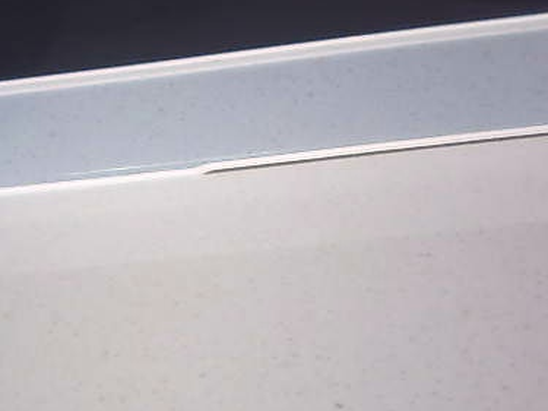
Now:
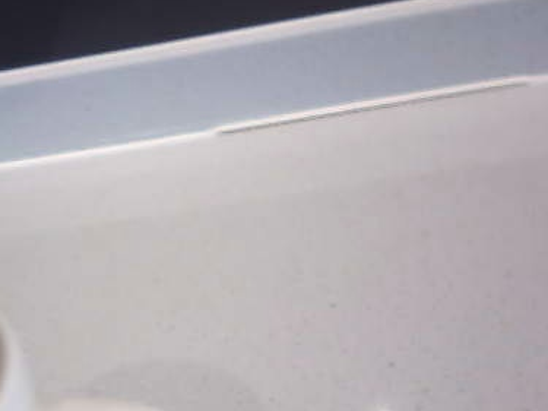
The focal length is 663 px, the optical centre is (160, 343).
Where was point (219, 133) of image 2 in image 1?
[208, 173]
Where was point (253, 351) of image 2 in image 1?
out of view
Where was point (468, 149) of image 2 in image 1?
[515, 205]
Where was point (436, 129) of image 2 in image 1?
[472, 179]
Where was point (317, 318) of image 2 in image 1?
out of view
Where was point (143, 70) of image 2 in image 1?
[119, 93]
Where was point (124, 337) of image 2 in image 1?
out of view
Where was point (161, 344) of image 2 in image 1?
out of view
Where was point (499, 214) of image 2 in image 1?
out of view
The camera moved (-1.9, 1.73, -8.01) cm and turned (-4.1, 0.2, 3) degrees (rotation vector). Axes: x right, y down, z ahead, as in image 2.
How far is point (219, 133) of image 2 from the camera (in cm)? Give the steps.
Match in image 1: (208, 173)
Lens distortion: small
Corrected for the turn = (208, 173) rotated by (4.1, -0.2, -3) degrees = (196, 119)
Disparity in x = 196 - 219 = -23 px
Pixels from centre = 196 - 160 = 36 px
Depth = (focal length * move right - pixels from centre * move ahead) / disparity = (663 * (-1.9) - 36 * (-8.01)) / (-23) = (-1259.7 - (-288.36)) / (-23) = -971.34 / (-23) = 42.2 cm
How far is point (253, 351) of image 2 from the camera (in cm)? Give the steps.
Match in image 1: out of view, so can't triangulate
Estimated depth: about 27.1 cm
